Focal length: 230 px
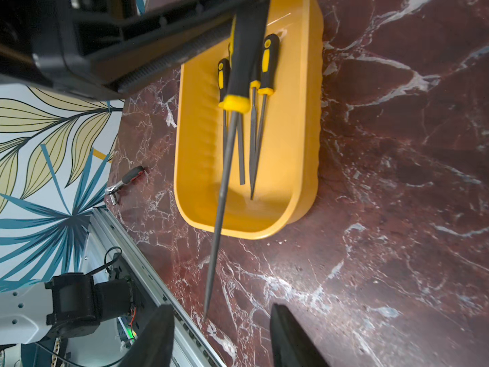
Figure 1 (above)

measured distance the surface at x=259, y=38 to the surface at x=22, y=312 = 40.8 centimeters
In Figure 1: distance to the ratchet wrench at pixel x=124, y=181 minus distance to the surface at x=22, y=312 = 20.2 centimeters
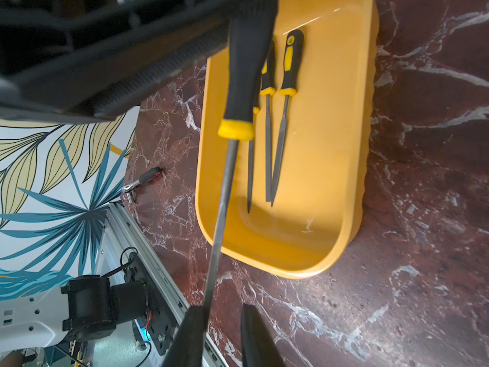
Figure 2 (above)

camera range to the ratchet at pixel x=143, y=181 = 46.0 centimeters
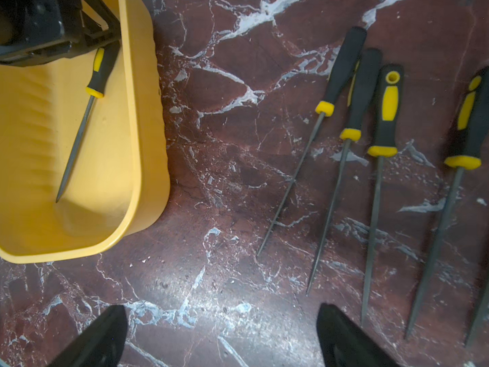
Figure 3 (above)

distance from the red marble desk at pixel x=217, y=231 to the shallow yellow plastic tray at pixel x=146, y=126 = 10.1 centimeters
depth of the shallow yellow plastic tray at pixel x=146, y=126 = 16.7 centimeters
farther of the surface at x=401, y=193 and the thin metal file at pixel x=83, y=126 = the thin metal file at pixel x=83, y=126
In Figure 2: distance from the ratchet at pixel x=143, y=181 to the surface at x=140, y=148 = 9.7 centimeters
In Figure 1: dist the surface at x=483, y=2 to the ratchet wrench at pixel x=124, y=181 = 52.9 centimeters
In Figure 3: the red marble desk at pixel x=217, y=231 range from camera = 20.2 centimeters
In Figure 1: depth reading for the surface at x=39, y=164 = 50.2 centimeters
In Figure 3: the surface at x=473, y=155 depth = 16.2 centimeters
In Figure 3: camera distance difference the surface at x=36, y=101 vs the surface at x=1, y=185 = 4.3 centimeters
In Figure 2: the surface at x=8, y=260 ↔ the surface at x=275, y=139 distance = 69.9 centimeters
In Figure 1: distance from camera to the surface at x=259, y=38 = 10.9 centimeters
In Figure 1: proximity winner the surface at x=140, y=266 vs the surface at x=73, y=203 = the surface at x=140, y=266
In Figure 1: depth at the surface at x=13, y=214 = 49.3 centimeters
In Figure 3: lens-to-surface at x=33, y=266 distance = 23.9 centimeters
